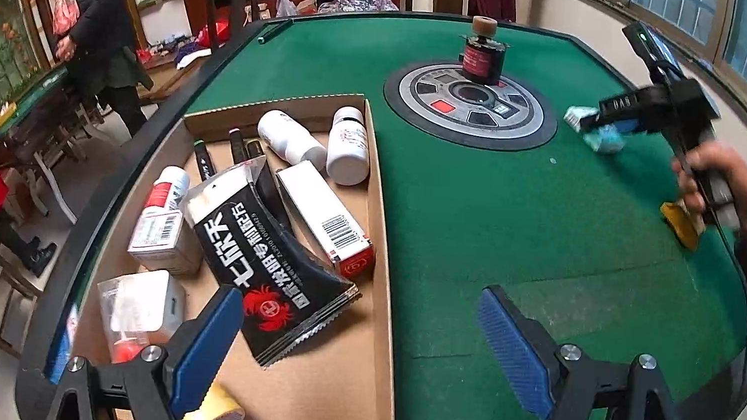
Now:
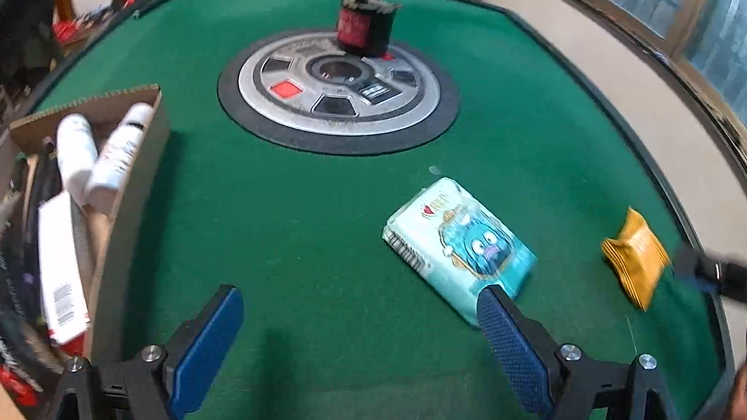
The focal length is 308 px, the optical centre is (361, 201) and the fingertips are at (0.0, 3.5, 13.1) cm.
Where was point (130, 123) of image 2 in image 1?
[347, 118]
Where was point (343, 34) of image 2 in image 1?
[470, 66]
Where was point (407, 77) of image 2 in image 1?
[519, 99]
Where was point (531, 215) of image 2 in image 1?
[615, 189]
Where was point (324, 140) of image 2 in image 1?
[483, 141]
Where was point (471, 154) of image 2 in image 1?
[572, 151]
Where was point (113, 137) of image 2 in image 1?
[337, 126]
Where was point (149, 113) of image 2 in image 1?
[360, 113]
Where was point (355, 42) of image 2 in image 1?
[480, 73]
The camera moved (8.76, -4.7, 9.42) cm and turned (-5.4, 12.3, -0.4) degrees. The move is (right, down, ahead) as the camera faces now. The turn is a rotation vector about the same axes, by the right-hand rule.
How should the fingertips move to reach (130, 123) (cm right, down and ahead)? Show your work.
Match in image 1: (347, 118)
Lens distortion: too large to triangulate
Estimated depth: about 15.9 cm
Right of the camera: about -15.5 cm
Down from the camera: about -5.2 cm
From the fingertips = (right, down, depth) - fingertips = (-15.5, -5.2, 15.9) - (0.0, 3.5, 13.1) = (-15.5, -8.7, 2.8) cm
Would closing now pinch that exact spot? no
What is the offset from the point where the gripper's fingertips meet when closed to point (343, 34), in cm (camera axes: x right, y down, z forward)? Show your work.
Match in image 1: (470, 66)
Lens distortion: too large to triangulate
Estimated depth: about 28.4 cm
Right of the camera: about -1.8 cm
Down from the camera: about -17.2 cm
From the fingertips = (right, down, depth) - fingertips = (-1.8, -17.2, 28.4) - (0.0, 3.5, 13.1) = (-1.8, -20.7, 15.3) cm
Would closing now pinch that exact spot? no
